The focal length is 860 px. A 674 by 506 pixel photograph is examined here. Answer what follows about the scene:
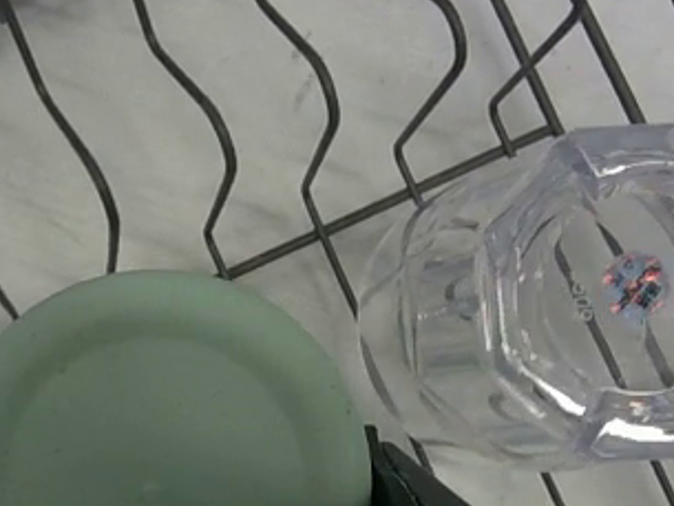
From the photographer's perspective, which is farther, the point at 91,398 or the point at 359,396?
the point at 359,396

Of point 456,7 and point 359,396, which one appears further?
point 456,7

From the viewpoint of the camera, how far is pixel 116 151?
0.269 m

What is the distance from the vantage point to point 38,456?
11.1 cm

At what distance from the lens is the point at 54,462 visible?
11.1cm

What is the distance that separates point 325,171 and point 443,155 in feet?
0.121

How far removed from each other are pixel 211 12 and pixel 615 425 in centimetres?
18.2

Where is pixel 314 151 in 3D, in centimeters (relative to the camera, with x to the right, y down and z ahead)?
(-0.8, -3.1, 27.7)

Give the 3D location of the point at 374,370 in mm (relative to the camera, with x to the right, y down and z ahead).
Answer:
(11, 35, 260)

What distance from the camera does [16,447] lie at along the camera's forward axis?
4.34 inches

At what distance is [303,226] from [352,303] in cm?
2.9

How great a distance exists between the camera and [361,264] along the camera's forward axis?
273 mm

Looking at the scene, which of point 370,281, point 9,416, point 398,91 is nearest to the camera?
point 9,416

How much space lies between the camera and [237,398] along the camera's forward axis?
11.7 cm

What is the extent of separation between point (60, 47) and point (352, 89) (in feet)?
0.304

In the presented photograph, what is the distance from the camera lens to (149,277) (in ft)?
0.396

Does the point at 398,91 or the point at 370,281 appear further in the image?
the point at 398,91

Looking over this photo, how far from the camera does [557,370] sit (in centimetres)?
16.2

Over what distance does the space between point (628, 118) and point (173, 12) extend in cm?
14.6

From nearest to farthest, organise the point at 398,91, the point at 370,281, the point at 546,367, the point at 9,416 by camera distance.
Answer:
1. the point at 9,416
2. the point at 546,367
3. the point at 370,281
4. the point at 398,91

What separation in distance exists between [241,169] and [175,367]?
162mm

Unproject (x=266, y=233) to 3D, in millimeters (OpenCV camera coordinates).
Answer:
(-23, -6, 271)

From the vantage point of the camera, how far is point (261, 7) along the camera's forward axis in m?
0.280
